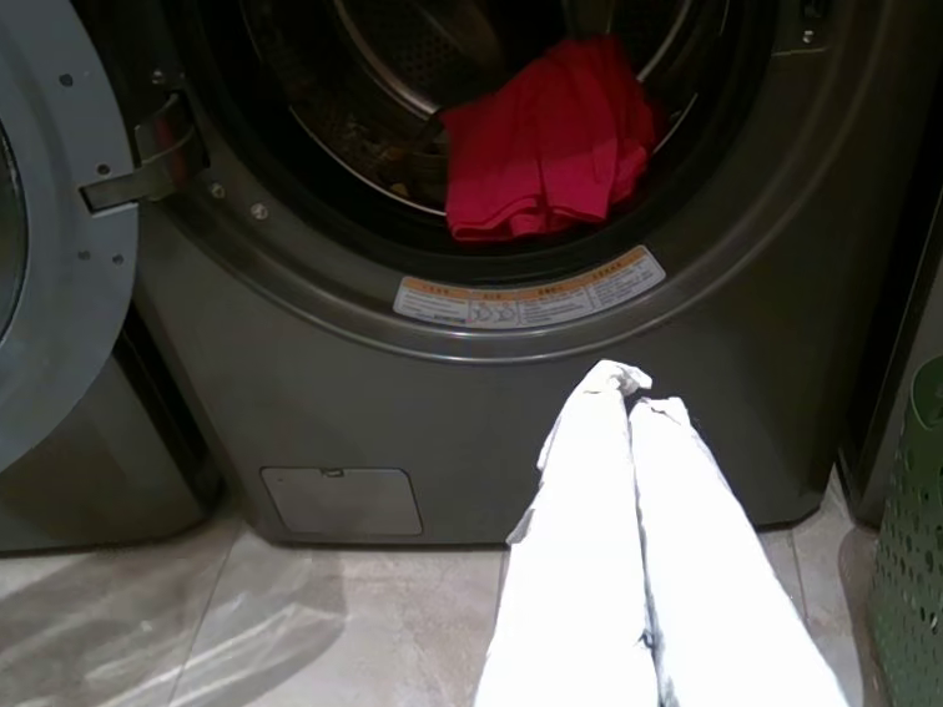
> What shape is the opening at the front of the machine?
The opening is round.
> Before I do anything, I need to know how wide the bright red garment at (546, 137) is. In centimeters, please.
20.6 cm.
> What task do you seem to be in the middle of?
You seem to be loading or unloading laundry at a front-loading machine.
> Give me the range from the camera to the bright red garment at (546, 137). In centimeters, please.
74.2 cm.
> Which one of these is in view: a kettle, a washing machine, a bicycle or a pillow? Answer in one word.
Washing machine
